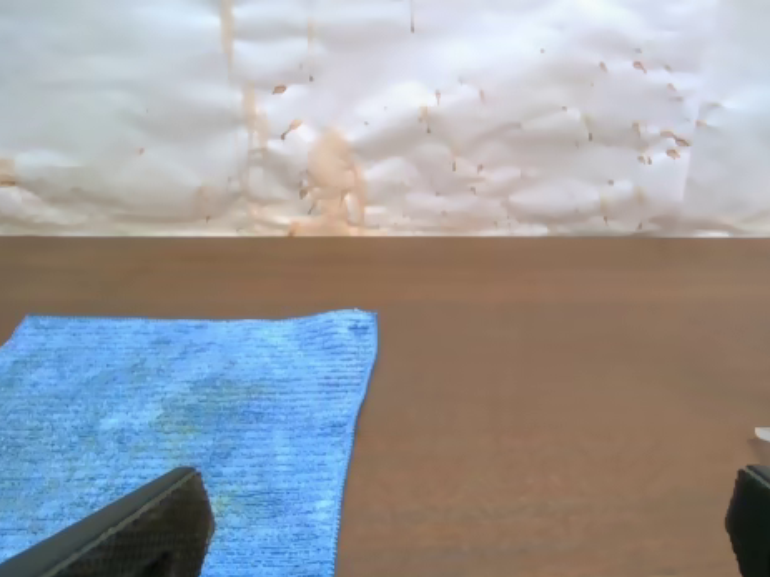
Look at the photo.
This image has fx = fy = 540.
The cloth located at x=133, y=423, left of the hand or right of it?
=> Left
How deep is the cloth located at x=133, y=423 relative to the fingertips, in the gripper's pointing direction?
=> 191mm
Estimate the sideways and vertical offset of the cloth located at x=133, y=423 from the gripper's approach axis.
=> 222mm left / 152mm down
